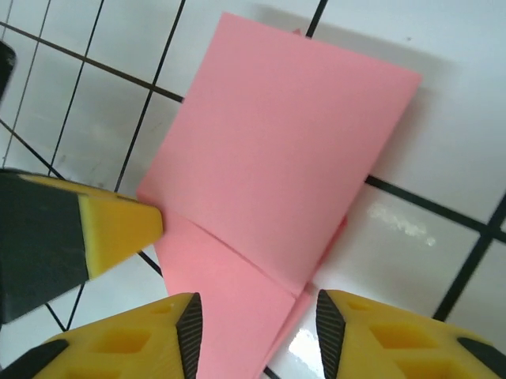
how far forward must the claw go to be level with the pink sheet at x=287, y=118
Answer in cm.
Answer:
6 cm along the approach axis.
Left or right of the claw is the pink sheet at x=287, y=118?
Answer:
The answer is right.
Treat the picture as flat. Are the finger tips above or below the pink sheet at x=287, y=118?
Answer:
The finger tips appear below the pink sheet at x=287, y=118 in the picture.
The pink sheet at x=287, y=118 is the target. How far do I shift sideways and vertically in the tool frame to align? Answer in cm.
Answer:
It's 1 cm to the right and 4 cm up.
